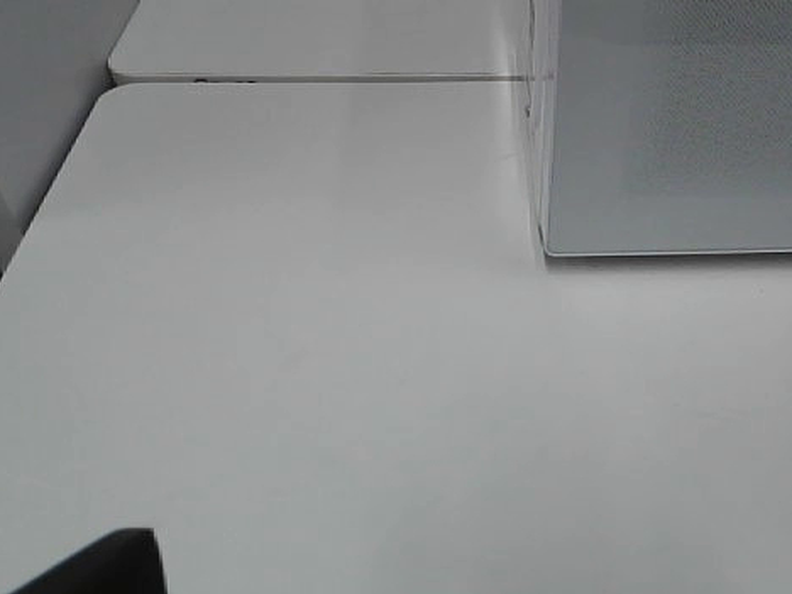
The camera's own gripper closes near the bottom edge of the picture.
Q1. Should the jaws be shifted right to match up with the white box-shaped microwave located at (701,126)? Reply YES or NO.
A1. YES

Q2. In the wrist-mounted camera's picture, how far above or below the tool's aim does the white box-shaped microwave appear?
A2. Up by 3.5 centimetres

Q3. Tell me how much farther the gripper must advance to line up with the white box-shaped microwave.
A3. 36.4 centimetres

